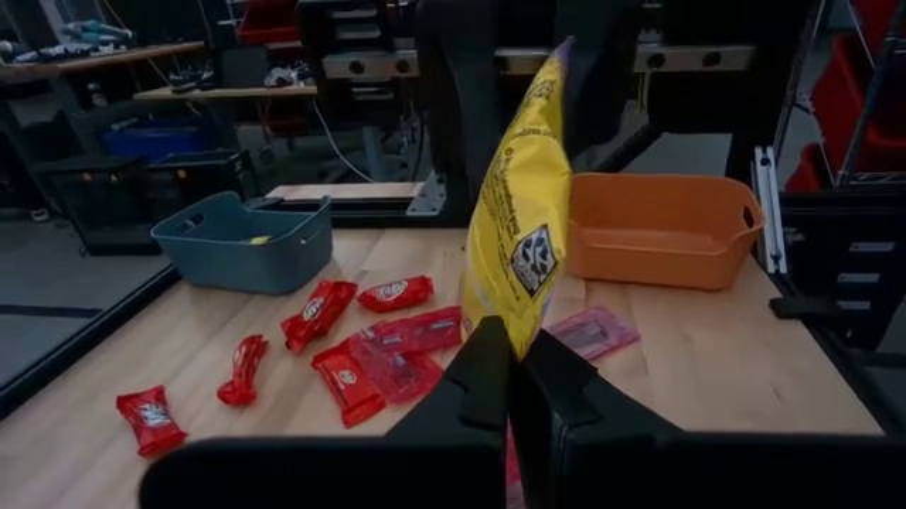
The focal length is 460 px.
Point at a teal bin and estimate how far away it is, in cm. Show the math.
Pixel: (247, 263)
Endpoints: (153, 238), (331, 246)
Size in pixels = √((331 − 153)² + (246 − 238)²) = 178 px
Real size ≈ 20.8 cm
Depth = focal length × real size ÷ size in pixels = 460 × 20.8 ÷ 178 = 53.8 cm
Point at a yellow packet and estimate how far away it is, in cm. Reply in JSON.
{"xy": [520, 217], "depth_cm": 9.0}
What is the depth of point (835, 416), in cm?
33.6
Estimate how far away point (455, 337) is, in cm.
44.7
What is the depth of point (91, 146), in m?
2.876
